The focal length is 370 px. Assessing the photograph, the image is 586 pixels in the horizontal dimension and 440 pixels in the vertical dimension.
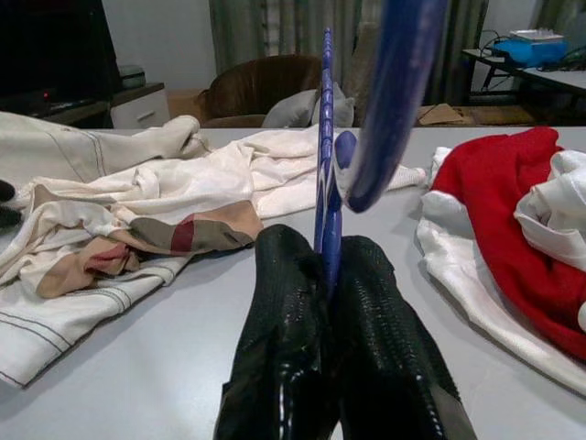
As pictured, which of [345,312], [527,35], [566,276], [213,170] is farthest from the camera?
[527,35]

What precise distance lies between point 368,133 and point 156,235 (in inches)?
11.38

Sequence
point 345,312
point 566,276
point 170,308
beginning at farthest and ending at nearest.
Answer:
point 170,308
point 566,276
point 345,312

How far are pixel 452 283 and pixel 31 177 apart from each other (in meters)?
0.427

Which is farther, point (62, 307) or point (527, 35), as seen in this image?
point (527, 35)

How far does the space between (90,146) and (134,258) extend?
20.2 centimetres

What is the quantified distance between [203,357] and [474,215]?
0.814ft

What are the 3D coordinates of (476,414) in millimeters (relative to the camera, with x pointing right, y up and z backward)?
(101, -107, -204)

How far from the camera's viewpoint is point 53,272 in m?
0.299

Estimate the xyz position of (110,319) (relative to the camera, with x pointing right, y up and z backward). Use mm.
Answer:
(-139, -77, -284)

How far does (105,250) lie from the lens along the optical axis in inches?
11.82

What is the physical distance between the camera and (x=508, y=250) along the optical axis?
28.0cm

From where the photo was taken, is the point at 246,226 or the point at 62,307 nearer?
the point at 62,307

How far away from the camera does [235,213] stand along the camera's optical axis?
369 millimetres

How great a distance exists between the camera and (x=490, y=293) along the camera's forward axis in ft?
0.892

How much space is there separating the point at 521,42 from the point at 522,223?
1.283 meters

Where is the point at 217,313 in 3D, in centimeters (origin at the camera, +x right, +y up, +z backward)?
(-5.8, -7.3, -28.5)

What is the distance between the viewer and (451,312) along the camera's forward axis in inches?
10.77

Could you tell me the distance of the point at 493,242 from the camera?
292 mm

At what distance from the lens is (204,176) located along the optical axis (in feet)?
1.363

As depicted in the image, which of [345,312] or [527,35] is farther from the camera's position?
[527,35]

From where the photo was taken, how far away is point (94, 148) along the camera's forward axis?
44.1cm
